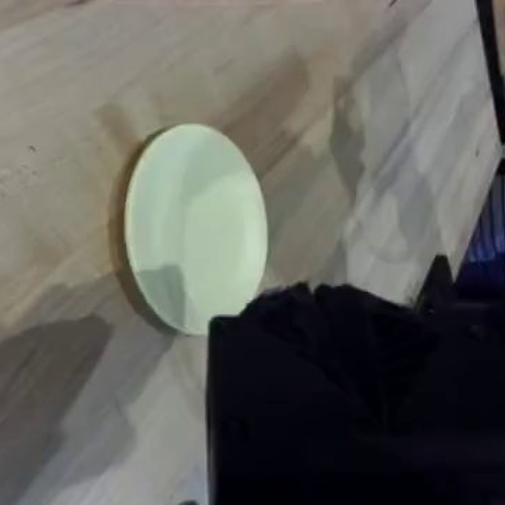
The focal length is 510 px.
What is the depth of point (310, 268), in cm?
38.0
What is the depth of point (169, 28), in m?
0.28
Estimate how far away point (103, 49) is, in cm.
24.4
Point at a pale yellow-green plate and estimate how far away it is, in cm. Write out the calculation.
Location: (194, 208)
Edge pixels: (196, 125), (196, 334)
Size in the image = 334 - 125 = 209 px
Real size ≈ 11.5 cm
Depth = focal length × real size / size in the image = 510 × 11.5 / 209 = 28.1 cm
